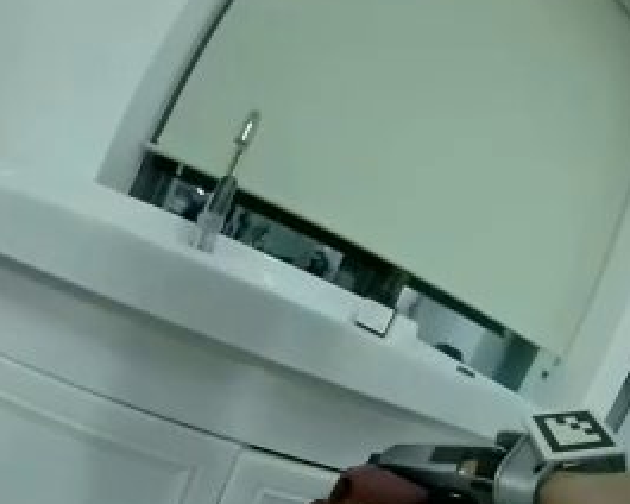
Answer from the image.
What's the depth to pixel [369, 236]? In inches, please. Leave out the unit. 38.3
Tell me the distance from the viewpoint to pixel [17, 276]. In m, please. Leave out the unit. 0.248
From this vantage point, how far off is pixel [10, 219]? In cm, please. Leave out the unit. 21.7
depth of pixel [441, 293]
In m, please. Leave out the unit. 1.062
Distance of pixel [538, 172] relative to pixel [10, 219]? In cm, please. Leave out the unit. 129.4
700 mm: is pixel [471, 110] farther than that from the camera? Yes
